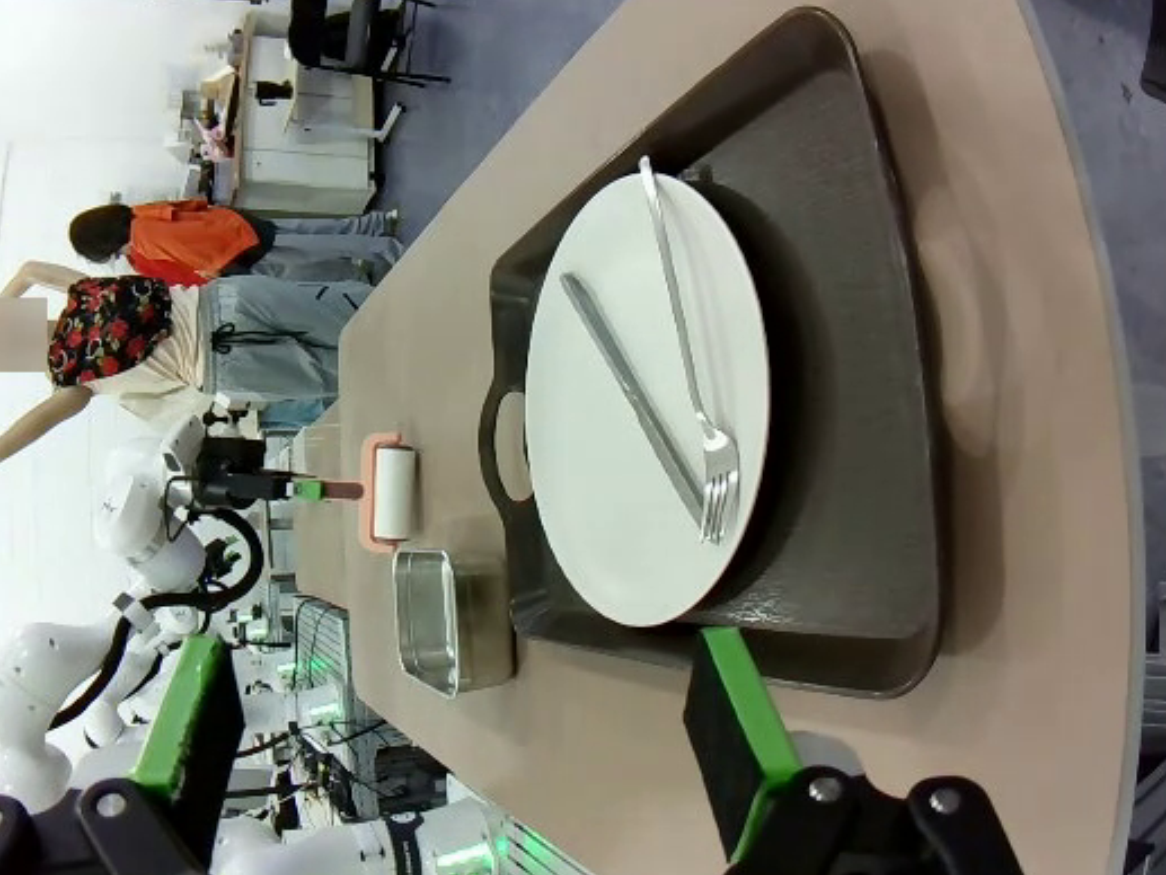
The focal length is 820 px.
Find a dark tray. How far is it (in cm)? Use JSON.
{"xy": [851, 219], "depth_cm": 32.2}
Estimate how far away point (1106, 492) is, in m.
0.215
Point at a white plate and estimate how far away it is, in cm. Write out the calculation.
Position in the image: (625, 447)
Edges: (648, 210), (648, 625)
Size in pixels = 625 - 210 = 415 px
Actual size: about 23.3 cm
Distance from the camera = focal length * actual size / size in pixels = 820 * 23.3 / 415 = 46.0 cm
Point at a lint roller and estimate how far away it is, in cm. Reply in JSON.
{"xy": [391, 497], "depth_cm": 89.8}
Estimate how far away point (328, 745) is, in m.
2.098
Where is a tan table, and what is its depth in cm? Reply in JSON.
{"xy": [1043, 670], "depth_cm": 23.5}
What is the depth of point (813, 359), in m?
0.351
